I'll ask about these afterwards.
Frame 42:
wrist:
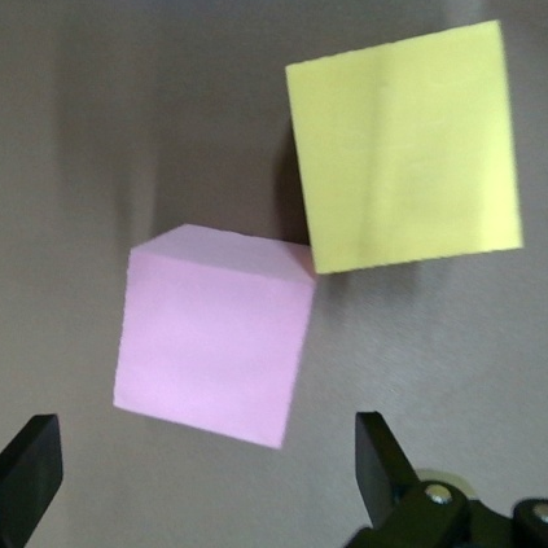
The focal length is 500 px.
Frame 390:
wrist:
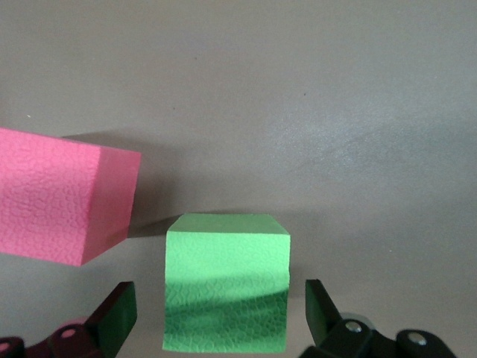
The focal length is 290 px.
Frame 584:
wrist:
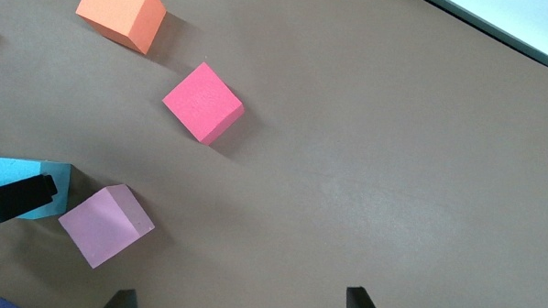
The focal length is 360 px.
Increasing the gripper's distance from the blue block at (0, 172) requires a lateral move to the right.
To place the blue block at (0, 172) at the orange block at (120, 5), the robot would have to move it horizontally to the right in the image.
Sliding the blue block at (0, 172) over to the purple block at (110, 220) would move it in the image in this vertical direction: down.
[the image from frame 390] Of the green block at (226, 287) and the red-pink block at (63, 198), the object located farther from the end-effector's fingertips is the red-pink block.
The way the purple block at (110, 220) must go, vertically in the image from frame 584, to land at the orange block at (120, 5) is up.
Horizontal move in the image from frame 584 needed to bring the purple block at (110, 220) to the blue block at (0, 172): left.
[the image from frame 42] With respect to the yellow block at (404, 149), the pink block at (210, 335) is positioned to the left in the frame.
